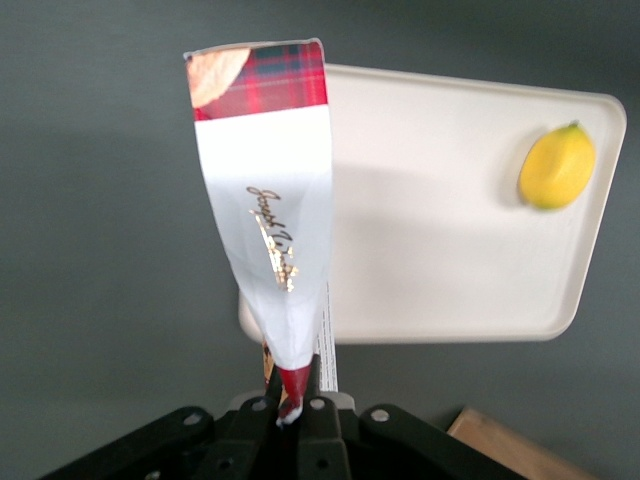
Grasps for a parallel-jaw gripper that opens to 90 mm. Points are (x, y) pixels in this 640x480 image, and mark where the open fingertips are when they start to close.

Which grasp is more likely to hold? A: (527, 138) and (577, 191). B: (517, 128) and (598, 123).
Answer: A

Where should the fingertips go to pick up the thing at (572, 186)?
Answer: [[513, 152], [594, 142]]

